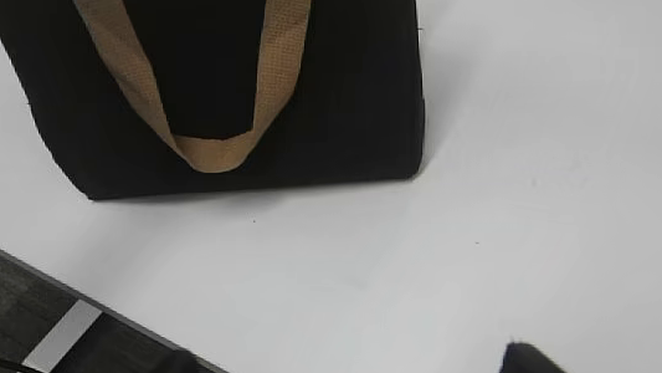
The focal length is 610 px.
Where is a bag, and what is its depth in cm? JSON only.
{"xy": [331, 106], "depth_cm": 35.8}
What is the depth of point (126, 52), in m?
0.327
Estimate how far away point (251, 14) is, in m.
0.331
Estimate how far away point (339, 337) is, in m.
0.360
